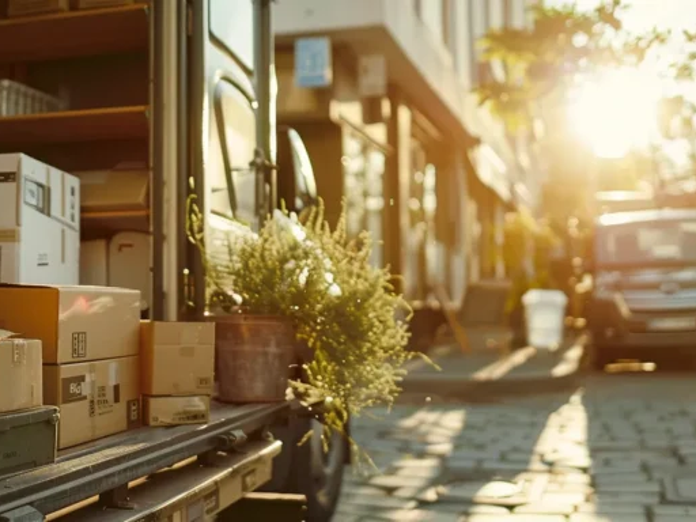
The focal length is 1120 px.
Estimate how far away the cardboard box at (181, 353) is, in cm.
382.8
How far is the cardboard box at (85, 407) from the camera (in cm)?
338.1
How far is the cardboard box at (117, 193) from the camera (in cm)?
507.4
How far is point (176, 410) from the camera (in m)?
3.762
